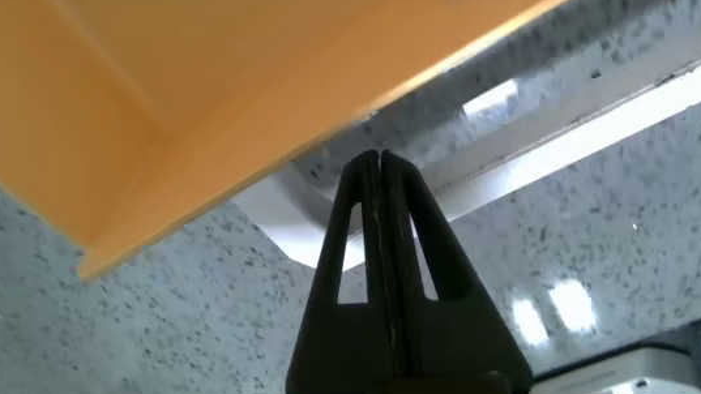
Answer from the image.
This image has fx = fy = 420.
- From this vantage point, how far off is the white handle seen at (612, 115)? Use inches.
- approx. 5.1 in
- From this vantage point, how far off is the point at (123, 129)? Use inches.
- approx. 5.1 in
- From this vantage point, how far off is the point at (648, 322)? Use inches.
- approx. 8.5 in
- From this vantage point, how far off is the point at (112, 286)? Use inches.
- approx. 7.1 in
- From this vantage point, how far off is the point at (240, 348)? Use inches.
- approx. 8.2 in
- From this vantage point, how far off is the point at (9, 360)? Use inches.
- approx. 8.1 in
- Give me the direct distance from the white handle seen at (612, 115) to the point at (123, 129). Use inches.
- approx. 6.0 in
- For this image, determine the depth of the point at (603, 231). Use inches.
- approx. 7.0 in
